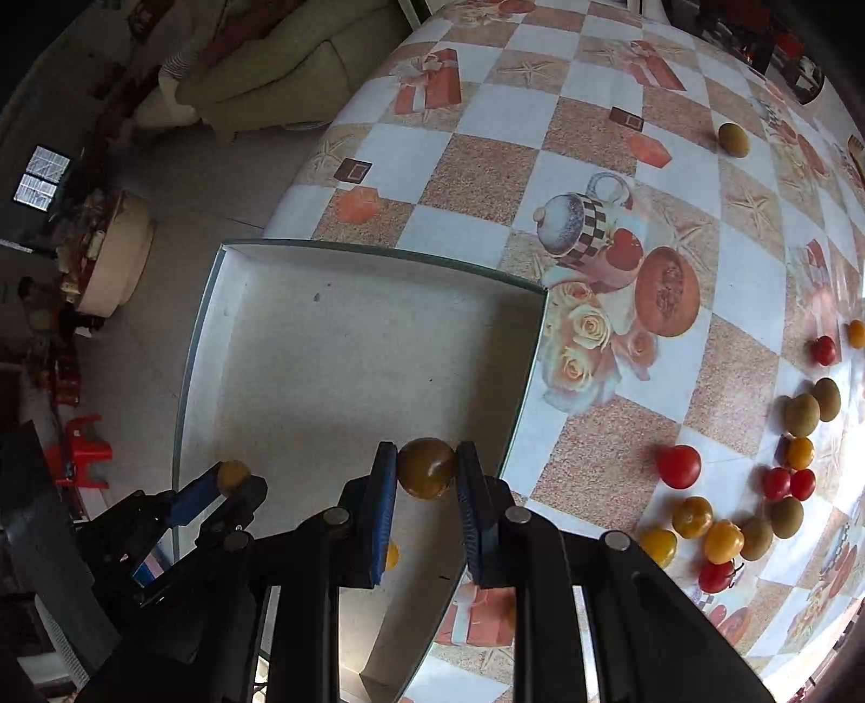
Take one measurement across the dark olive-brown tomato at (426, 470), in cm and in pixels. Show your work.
Actual size ≈ 2.4 cm
Opposite edges: (426, 437), (426, 500)
Apparent size = 500 − 437 = 63 px
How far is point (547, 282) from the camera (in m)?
0.164
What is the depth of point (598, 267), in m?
0.155
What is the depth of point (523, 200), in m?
0.172
